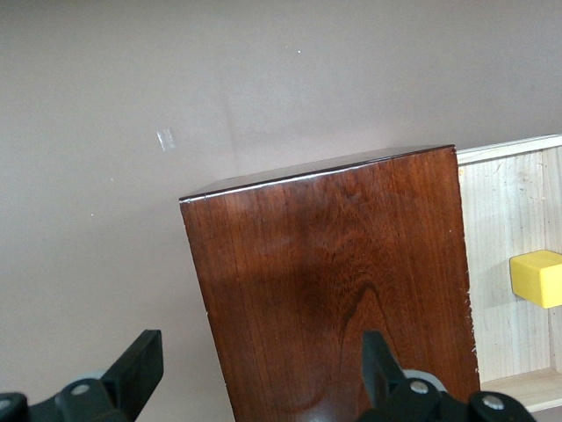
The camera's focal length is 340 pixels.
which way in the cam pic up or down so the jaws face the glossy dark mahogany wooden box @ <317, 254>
up
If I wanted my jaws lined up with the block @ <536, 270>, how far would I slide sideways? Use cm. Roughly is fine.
right: 30 cm
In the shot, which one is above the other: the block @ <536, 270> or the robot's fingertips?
the block @ <536, 270>
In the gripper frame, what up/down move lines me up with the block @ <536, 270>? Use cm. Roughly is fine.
down: 2 cm
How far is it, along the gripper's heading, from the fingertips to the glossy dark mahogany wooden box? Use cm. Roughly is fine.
around 16 cm
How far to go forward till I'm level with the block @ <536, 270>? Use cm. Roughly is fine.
around 23 cm
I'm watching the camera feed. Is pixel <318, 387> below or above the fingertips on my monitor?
below
